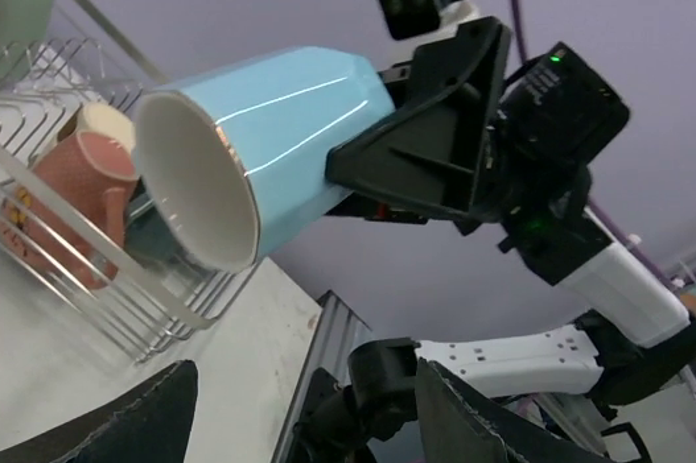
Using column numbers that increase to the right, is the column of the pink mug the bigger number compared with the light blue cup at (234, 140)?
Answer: no
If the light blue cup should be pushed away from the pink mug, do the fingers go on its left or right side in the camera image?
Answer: left
